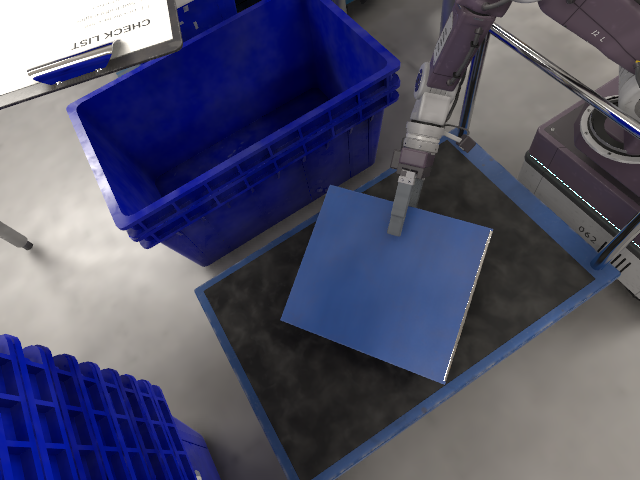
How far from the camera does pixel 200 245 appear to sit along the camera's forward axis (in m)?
1.08

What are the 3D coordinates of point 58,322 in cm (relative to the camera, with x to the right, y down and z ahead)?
(-70.8, 22.3, 118.0)

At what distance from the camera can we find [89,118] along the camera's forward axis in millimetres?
1068

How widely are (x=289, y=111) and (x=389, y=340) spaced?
32.22 inches

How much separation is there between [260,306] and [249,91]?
65.8 centimetres

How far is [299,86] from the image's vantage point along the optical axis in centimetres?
132.7

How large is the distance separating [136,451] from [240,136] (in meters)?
0.93

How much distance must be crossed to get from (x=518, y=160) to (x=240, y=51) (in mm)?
802

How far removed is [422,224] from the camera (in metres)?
0.81

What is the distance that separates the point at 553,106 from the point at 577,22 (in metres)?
0.74

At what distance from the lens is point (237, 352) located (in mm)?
888

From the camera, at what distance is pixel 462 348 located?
822 mm

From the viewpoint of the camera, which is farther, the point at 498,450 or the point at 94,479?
the point at 498,450

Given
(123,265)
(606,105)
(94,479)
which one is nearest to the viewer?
(94,479)

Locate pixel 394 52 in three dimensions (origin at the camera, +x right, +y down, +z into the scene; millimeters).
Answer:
(247, -621, 1443)

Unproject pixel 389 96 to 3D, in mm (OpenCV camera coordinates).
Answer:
(161, -331, 1007)

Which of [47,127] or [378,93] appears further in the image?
[47,127]

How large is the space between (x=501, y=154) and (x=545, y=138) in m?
0.28

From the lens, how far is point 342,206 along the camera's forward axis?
0.86 m

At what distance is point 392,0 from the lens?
156.4 centimetres

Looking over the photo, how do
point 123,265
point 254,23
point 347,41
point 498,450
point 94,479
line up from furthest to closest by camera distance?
1. point 123,265
2. point 254,23
3. point 347,41
4. point 498,450
5. point 94,479

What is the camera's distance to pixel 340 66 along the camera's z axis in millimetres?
1150

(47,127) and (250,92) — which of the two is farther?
(47,127)
